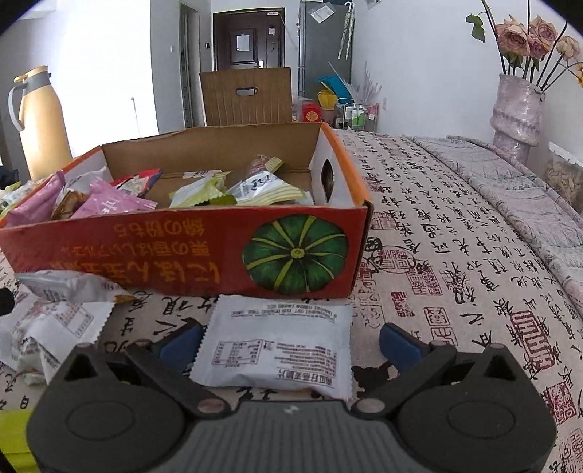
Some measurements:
Would you say the point at <448, 366> or the point at <361, 204> is farther from the camera? Answer in a sentence.
Ranking the point at <448, 366> and the point at <361, 204> by depth, the farther comes out as the point at <361, 204>.
how far away is the point at <503, 321> from the camera in this shot
Report lengths in mm. Answer in a sentence.
The z-distance from the camera to the point at <503, 321> is 154 millimetres.
What's the distance between the point at <174, 75> and the point at <183, 179> (mm)? Answer in a sentence.
A string stretched from the point at <174, 75> to the point at <183, 179> would measure 3135 millimetres.
Which is nearer in depth, the point at <135, 366> or the point at <491, 186>? Answer in a sentence.
Of the point at <135, 366> and the point at <491, 186>, the camera is closer to the point at <135, 366>.
The point at <361, 204> and the point at <135, 366>: distance (mm)? Answer in a sentence.
The distance separating the point at <361, 204> and the point at <135, 366> is roughly 124 millimetres.
Find the real distance, not the image one, between the point at <491, 186> and the point at <448, 366>. Report lengths in mm. Answer in a sentence.
The segment joining the point at <491, 186> and the point at <448, 366> has a length of 417 millimetres.
